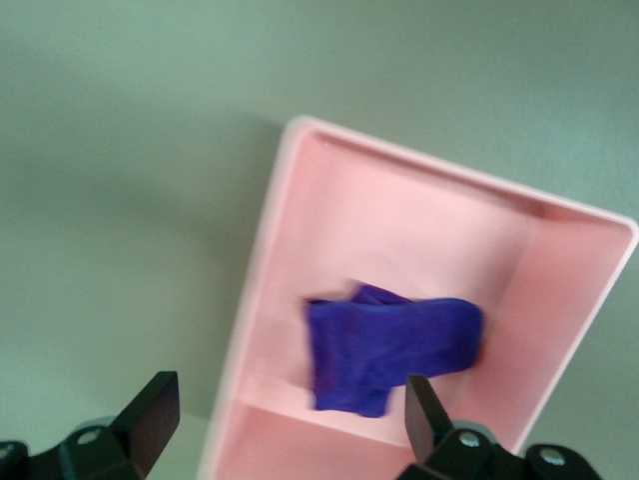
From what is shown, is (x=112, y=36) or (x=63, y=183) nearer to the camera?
(x=112, y=36)

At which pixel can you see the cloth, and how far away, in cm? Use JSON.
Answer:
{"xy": [394, 345], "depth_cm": 37.9}

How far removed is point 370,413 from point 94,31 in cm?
44.3

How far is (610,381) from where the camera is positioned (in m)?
0.401

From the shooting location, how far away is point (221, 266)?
38.4cm

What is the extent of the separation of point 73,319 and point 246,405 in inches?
8.16

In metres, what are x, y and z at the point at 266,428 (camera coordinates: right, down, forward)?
(-0.060, 0.199, 0.410)

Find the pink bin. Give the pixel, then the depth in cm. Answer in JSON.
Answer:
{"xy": [262, 291], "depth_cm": 29.3}

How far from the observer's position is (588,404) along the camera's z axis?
0.411 m

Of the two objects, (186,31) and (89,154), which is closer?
(186,31)

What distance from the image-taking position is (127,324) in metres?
0.409

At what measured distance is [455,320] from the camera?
382 millimetres

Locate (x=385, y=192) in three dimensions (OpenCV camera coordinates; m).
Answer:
(0.058, -0.045, 0.353)

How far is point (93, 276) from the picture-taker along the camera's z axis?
0.394 m

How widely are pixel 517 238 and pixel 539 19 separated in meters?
0.183

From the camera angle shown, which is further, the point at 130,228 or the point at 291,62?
the point at 130,228

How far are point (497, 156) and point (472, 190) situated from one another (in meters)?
0.036

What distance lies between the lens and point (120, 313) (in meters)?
0.405

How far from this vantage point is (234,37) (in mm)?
321
